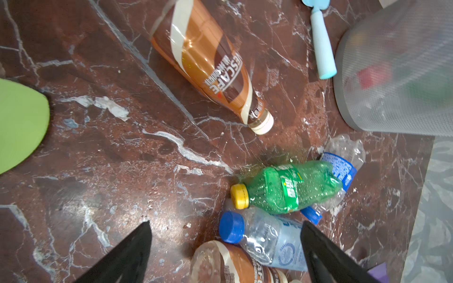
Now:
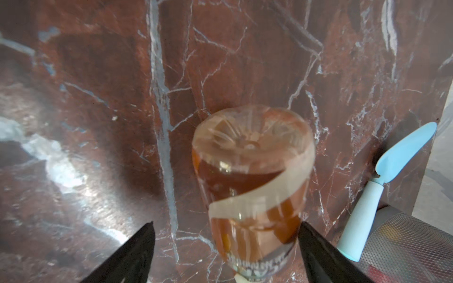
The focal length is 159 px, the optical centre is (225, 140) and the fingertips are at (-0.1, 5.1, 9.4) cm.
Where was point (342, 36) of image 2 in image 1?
out of view
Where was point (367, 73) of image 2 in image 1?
out of view
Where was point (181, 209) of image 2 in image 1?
[186, 104]
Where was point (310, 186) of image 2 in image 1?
[260, 48]
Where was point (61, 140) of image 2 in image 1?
[106, 95]
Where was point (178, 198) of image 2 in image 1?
[180, 98]
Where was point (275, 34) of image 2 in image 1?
out of view
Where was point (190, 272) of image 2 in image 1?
[222, 143]
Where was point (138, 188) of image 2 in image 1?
[155, 102]
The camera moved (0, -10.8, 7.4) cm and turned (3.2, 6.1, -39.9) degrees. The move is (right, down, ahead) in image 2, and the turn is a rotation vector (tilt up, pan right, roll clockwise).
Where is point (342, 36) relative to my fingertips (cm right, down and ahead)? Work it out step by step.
In image 1: out of view, so can't triangulate
Depth ≈ 13.4 cm
Right of the camera ≈ 9.9 cm
Down from the camera ≈ -8.2 cm
From the fingertips = (right, down, depth) - fingertips = (9.9, -8.2, 13.4) - (-0.1, 5.1, 9.4) = (10.0, -13.3, 4.0) cm
Between the fingers? no
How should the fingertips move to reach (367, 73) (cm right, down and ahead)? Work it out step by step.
In image 1: out of view, so can't triangulate
Depth ≈ 16.1 cm
Right of the camera ≈ 14.4 cm
Down from the camera ≈ -6.4 cm
From the fingertips = (right, down, depth) - fingertips = (14.4, -6.4, 16.1) - (-0.1, 5.1, 9.4) = (14.5, -11.5, 6.7) cm
Between the fingers? no
